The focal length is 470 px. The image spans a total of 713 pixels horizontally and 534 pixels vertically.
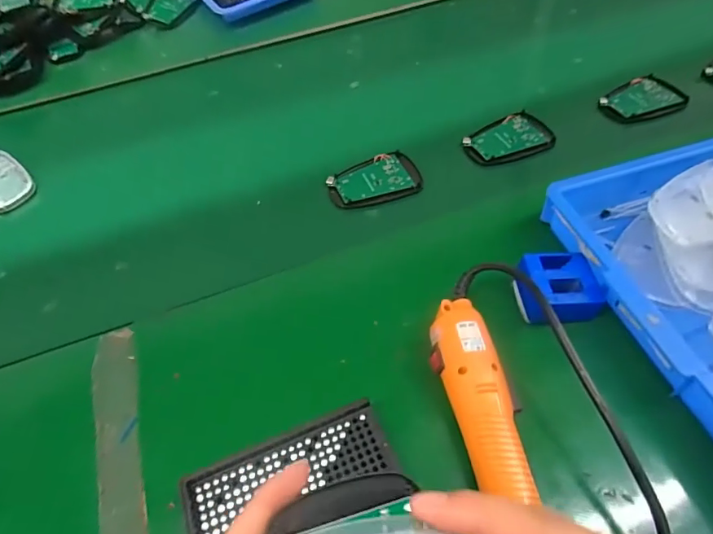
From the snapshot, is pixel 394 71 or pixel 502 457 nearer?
pixel 502 457

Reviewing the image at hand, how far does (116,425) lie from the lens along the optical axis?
0.36 m

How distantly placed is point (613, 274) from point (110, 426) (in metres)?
0.40

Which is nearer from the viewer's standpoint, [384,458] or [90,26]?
[384,458]

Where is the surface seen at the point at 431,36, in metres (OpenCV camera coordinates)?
(0.104, -0.321, 0.650)

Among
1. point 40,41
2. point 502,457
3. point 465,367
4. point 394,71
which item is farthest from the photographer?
point 40,41

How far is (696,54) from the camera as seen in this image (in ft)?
1.99

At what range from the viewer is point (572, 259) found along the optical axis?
389 millimetres

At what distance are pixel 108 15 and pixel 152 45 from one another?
0.232ft

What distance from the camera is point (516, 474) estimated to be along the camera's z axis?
0.29 meters

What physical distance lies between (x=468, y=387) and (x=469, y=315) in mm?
59

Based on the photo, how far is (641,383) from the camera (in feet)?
1.18

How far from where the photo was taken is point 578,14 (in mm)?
680

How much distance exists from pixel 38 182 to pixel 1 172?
44 mm

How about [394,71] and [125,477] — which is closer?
[125,477]

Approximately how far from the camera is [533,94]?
581 mm

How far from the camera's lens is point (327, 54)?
65.2 cm

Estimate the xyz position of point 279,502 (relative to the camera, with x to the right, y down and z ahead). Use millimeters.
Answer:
(-31, 95, 187)

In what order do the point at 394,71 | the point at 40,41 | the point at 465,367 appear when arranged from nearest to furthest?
1. the point at 465,367
2. the point at 394,71
3. the point at 40,41

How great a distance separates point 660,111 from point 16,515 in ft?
3.23

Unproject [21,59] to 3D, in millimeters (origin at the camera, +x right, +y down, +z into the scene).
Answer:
(-468, -291, 650)

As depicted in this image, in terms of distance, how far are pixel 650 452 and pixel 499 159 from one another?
310mm

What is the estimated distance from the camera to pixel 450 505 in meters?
0.15
